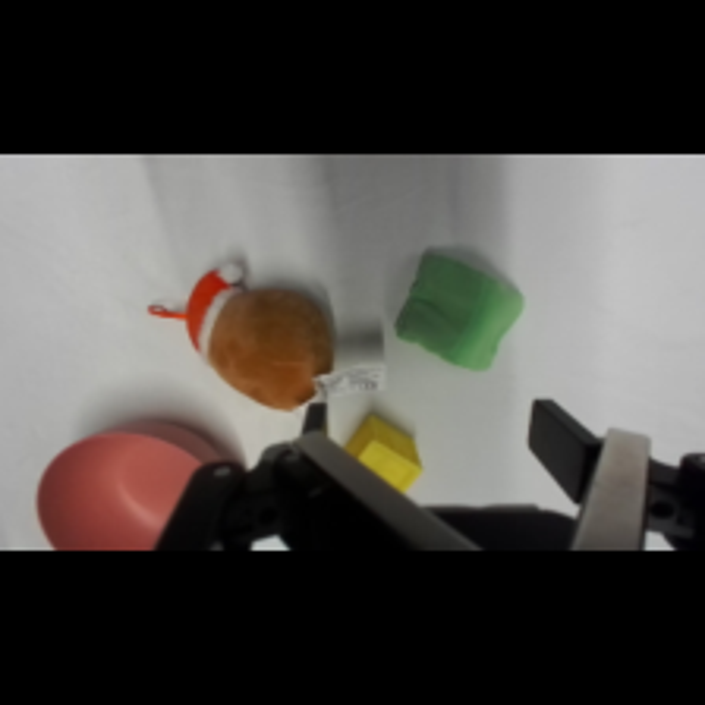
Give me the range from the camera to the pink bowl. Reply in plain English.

The pink bowl sits about 39.1 centimeters away.

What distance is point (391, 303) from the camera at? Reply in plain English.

The depth is 34.4 centimeters.

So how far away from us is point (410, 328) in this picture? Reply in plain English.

Point (410, 328) sits about 32.5 centimeters away.

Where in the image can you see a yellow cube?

(385, 451)

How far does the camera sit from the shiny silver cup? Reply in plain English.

I can't spot any shiny silver cup.

